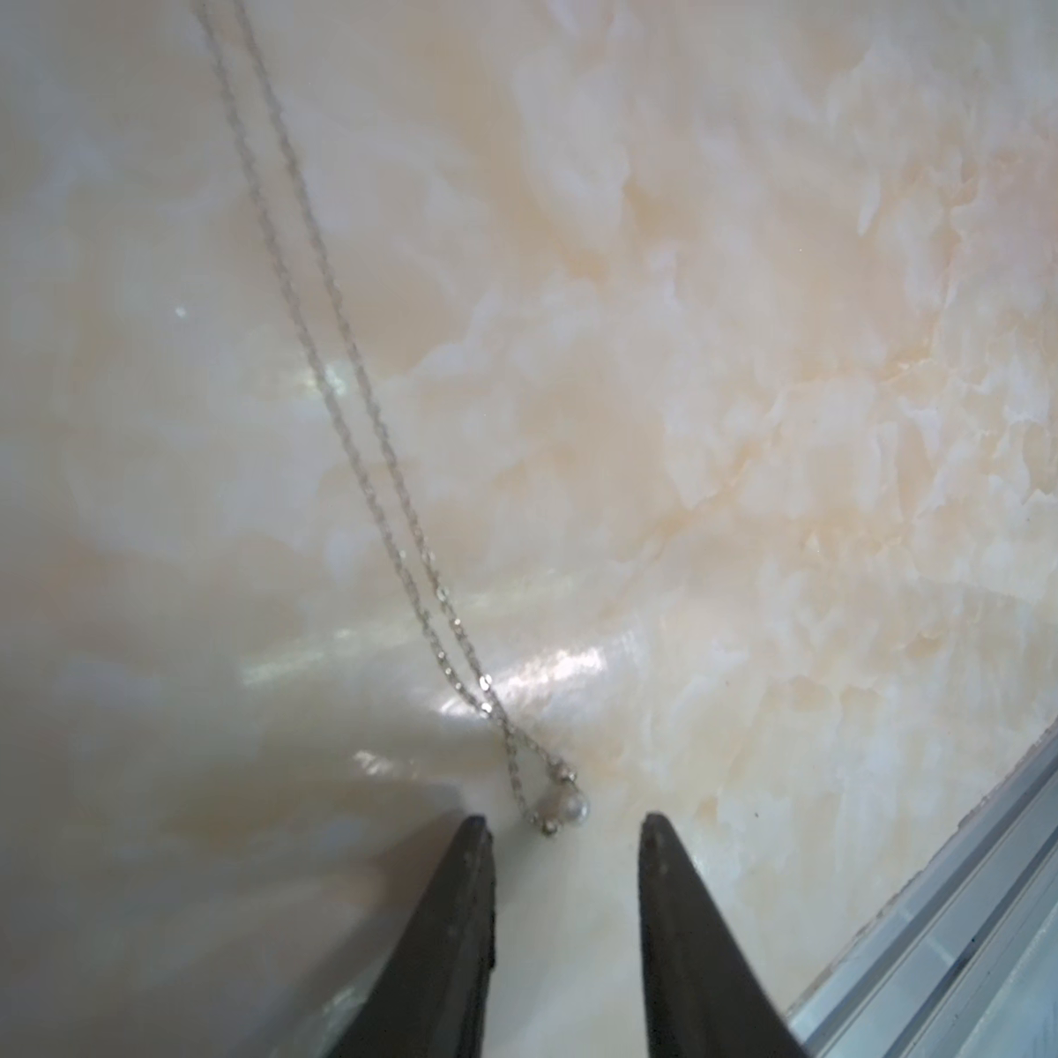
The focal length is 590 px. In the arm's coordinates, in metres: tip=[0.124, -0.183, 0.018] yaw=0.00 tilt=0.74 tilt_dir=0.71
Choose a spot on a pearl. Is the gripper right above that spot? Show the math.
Pearl: pixel (567, 808)
Where the gripper would land: (534, 822)
Error right in the image ≈ 0.007 m
Error up in the image ≈ 0.001 m
Image right, in the arm's axes = (cos(yaw), sin(yaw)) = (cos(0.00), sin(0.00)) = (1.000, 0.000)
Image up, in the arm's axes = (-sin(yaw), cos(yaw)) = (0.000, 1.000)
Move = error right × image right + error up × image up = 0.007 × (1.000, 0.000) + 0.001 × (0.000, 1.000) = (0.007, 0.001) m
Target = tip + move = (0.124, -0.183) + (0.007, 0.001) = (0.131, -0.182) m
Distance to move = √(0.007² + 0.001²) = 0.007 m
Lined up (within 0.02 m)? 0.007 < 0.02, so yes
